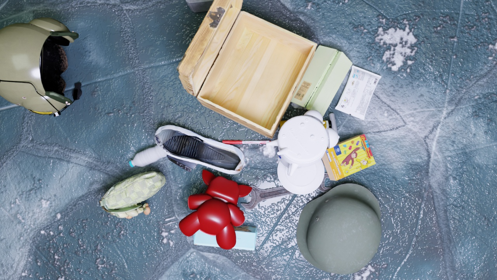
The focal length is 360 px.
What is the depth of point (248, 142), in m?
1.036
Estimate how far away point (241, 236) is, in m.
0.984
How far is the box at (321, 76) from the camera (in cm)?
102.3
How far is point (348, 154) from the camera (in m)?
0.974
